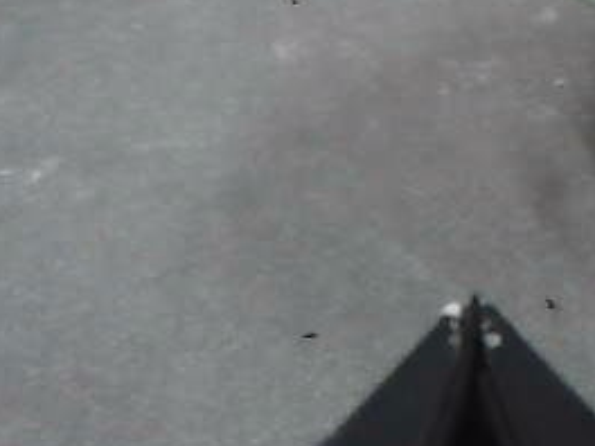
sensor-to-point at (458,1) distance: 475 millimeters
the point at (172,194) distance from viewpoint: 385 millimeters
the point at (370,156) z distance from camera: 384 millimeters
